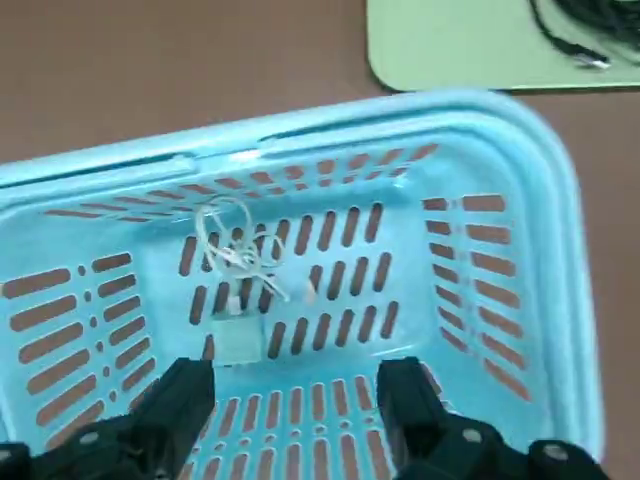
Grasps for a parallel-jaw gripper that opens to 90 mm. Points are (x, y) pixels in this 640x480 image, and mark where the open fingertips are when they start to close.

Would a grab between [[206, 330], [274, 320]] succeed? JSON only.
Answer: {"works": true}

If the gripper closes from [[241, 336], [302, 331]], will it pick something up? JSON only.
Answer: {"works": false, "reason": "finger_hits_object"}

